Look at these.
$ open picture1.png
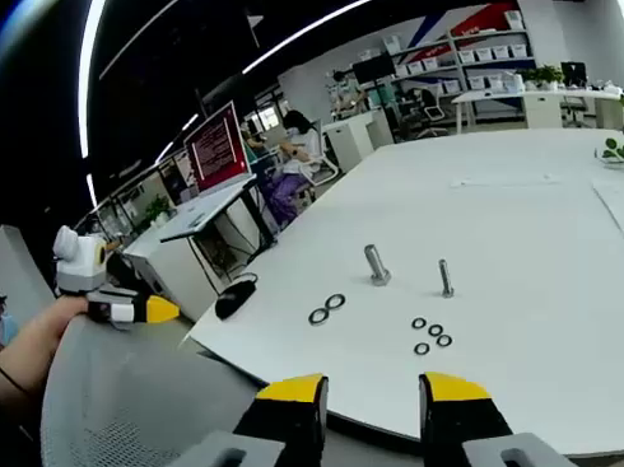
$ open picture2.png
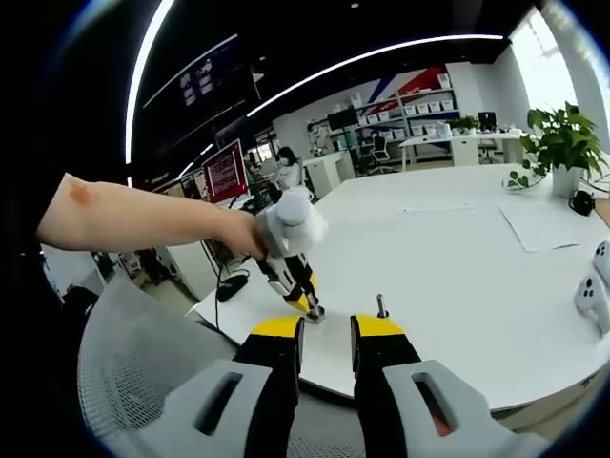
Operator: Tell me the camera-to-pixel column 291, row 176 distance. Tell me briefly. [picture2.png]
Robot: About 2.65 m.
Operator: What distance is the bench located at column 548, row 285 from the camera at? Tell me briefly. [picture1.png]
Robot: It's roughly 0.25 m from the lens.
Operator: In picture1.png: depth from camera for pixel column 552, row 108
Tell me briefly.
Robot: 1.72 m, roughly.
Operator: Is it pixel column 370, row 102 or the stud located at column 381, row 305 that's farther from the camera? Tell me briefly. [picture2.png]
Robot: Pixel column 370, row 102 sits farther back.
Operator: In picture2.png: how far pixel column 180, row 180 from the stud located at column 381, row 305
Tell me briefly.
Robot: I'd say 5.54 m.
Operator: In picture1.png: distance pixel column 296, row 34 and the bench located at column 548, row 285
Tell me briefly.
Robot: I get 5.16 m.
